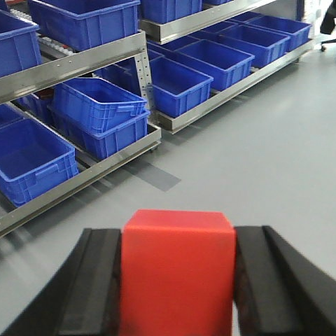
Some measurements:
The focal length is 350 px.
What is the true 3D distance from the red cube near (178, 269) to point (202, 287) in inches? -> About 0.4 in apart.
Check whether the red cube near (178, 269) lies at a greater depth than point (198, 154). -> no
How far do you reckon point (65, 76) is from point (198, 154) in inches? -> About 35.0 in, straight-line.
